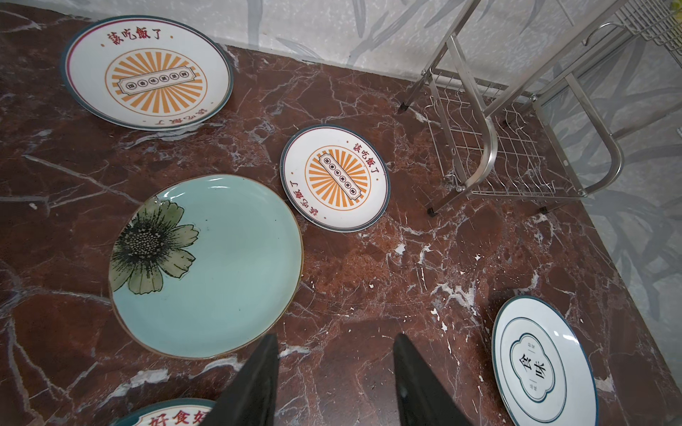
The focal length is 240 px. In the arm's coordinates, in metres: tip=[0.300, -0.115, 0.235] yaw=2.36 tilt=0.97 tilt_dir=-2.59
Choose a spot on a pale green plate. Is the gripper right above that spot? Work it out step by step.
Pale green plate: pixel (221, 265)
Spot straight below the gripper: (279, 341)
Offset right in the picture ≈ -0.079 m
Offset up in the picture ≈ 0.077 m
Picture right, in the arm's axes = (cos(yaw), sin(yaw)) = (cos(2.36), sin(2.36)) = (-0.710, 0.704)
Picture up, in the arm's axes = (-sin(yaw), cos(yaw)) = (-0.704, -0.710)
Move = offset right * picture right + offset up * picture up = -0.079 * (-0.710, 0.704) + 0.077 * (-0.704, -0.710) = (0.002, -0.110) m
Target = tip + move = (0.300, -0.115) + (0.002, -0.110) = (0.302, -0.225) m
Distance to move = sqrt(0.002^2 + (-0.110)^2) = 0.110 m
Lined up (within 0.02 m)? 0.110 >= 0.02, so no
